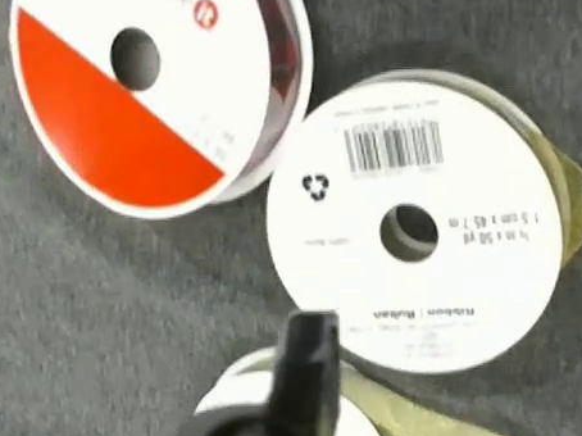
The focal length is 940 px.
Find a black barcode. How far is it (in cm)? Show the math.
Location: (385, 145)
Edge pixels: (347, 151), (441, 140)
Apparent span = √((441 - 347)² + (151 - 140)²) = 95 px
Actual span ≈ 3.1 cm
Distance from the camera = focal length × actual span / apparent span = 940 × 3.1 / 95 = 30.7 cm
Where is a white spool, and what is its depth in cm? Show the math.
Location: (162, 132)
Edge pixels: (20, 91), (301, 2)
Apparent span = √((301 - 20)² + (91 - 2)²) = 295 px
Actual span ≈ 9.7 cm
Distance from the camera = focal length × actual span / apparent span = 940 × 9.7 / 295 = 30.9 cm
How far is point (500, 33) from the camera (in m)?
0.30
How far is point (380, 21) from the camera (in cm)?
30.4
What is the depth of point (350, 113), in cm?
29.6
